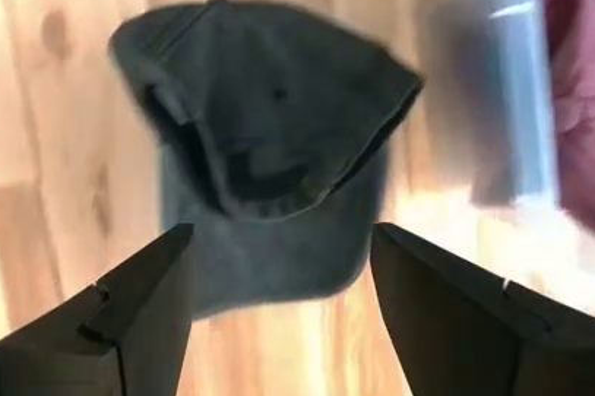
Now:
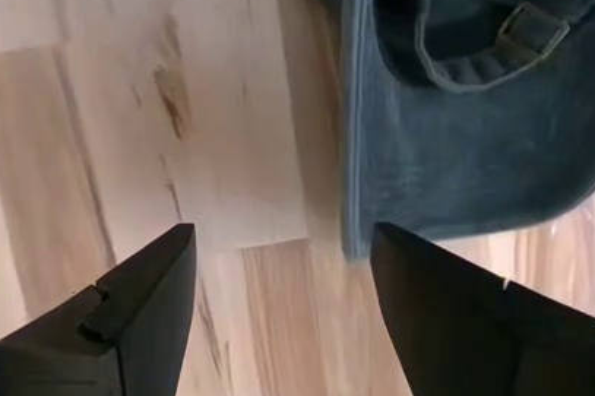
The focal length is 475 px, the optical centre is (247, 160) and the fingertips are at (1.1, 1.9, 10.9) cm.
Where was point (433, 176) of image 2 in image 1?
[259, 268]
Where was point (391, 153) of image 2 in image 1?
[224, 256]
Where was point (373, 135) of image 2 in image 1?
[209, 248]
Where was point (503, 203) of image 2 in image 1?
[306, 285]
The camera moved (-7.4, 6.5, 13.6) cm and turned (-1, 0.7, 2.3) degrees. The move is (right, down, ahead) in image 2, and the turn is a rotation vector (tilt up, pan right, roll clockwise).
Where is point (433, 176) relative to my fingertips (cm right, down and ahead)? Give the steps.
Match in image 1: (259, 268)
Lens distortion: small
With the camera's turn undone = (259, 268) rotated by (1, -0.7, -2.3) degrees = (257, 259)
Parallax in x = 257 - 433 = -176 px
Pixels from centre = 257 - 247 = 10 px
Depth = (focal length * move right - pixels from centre * move ahead) / parallax = (475 * (-7.4) - 10 * 13.6) / (-176) = (-3515 - 136) / (-176) = -3651 / (-176) = 20.7 cm
Right of the camera = (x - centre x) * depth / focal length = (433 - 247) * 20.7 / 475 = 8.1 cm
Down from the camera = (y - centre y) * depth / focal length = (176 - 160) * 20.7 / 475 = 0.7 cm
From the fingertips = (right, down, depth) - fingertips = (8.1, 0.7, 20.7) - (1.1, 1.9, 10.9) = (7.0, -1.2, 9.8) cm
Is that point where the fingertips would close? no
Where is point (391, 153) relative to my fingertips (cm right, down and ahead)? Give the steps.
Match in image 1: (224, 256)
Lens distortion: small
With the camera's turn undone = (224, 256) rotated by (1, -0.7, -2.3) degrees = (222, 248)
Parallax in x = 222 - 391 = -169 px
Pixels from centre = 222 - 247 = -25 px
Depth = (focal length * move right - pixels from centre * move ahead) / parallax = (475 * (-7.4) - (-25) * 13.6) / (-169) = (-3515 - (-340)) / (-169) = -3175 / (-169) = 18.8 cm
Right of the camera = (x - centre x) * depth / focal length = (391 - 247) * 18.8 / 475 = 5.7 cm
Down from the camera = (y - centre y) * depth / focal length = (153 - 160) * 18.8 / 475 = -0.3 cm
From the fingertips = (right, down, depth) - fingertips = (5.7, -0.3, 18.8) - (1.1, 1.9, 10.9) = (4.6, -2.2, 7.9) cm
Is that point where the fingertips would close? no
